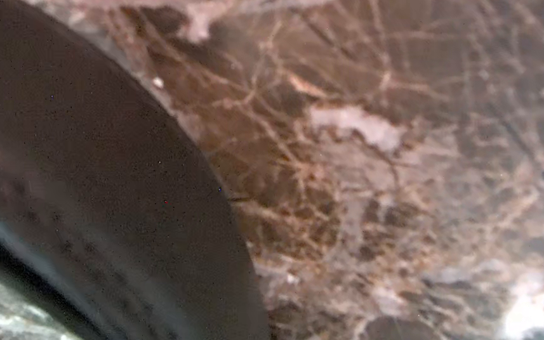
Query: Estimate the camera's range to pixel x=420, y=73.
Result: 7.0 cm
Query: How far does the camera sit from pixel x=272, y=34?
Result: 7.0 cm
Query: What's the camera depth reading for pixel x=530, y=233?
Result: 8.0 cm
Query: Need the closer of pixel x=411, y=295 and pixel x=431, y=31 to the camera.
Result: pixel x=431, y=31
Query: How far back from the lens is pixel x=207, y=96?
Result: 7.6 cm
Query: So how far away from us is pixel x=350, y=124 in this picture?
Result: 7.5 cm
